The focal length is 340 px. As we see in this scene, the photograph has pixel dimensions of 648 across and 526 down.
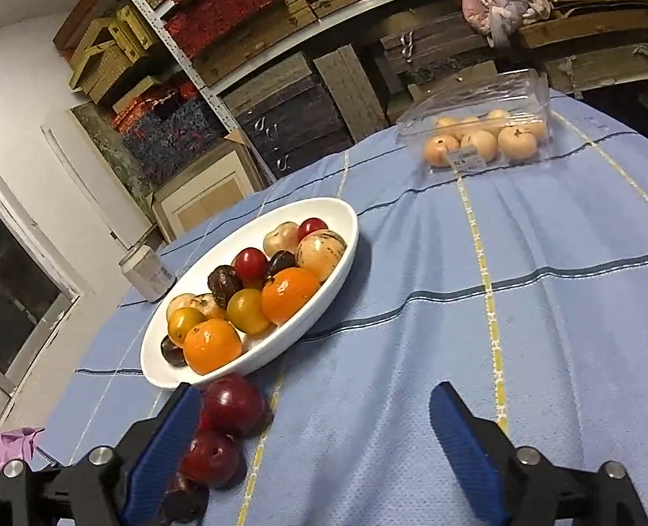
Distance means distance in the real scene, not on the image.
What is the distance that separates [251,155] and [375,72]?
63.2 cm

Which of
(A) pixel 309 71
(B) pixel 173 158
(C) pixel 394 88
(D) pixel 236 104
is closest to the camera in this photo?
(A) pixel 309 71

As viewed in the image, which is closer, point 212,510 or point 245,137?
point 212,510

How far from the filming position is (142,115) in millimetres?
1412

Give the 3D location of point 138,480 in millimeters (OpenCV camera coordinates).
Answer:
(-46, 52, 61)

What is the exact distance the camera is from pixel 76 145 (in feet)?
4.165

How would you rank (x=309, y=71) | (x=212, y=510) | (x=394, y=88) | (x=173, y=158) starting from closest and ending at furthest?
(x=212, y=510) → (x=309, y=71) → (x=394, y=88) → (x=173, y=158)

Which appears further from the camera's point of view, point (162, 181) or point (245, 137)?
point (162, 181)

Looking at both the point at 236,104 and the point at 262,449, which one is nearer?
the point at 262,449

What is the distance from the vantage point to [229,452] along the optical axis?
17.7 cm

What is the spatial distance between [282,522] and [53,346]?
1.438m

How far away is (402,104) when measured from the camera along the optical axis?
123.4cm

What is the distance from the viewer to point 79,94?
1.317 metres

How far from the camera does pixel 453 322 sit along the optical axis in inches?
7.77

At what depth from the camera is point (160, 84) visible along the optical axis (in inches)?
58.05

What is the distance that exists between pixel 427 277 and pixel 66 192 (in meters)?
1.646

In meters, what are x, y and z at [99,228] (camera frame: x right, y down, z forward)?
(-1.062, -0.194, 1.353)

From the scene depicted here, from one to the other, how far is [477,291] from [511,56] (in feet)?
3.956

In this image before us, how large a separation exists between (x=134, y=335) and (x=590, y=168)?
2.021 feet

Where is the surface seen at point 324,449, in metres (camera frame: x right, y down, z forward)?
(0.001, 0.106, 0.172)

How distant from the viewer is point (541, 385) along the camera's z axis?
13.6 cm

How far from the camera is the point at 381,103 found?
1.238 metres

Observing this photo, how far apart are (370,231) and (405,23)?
1118 mm
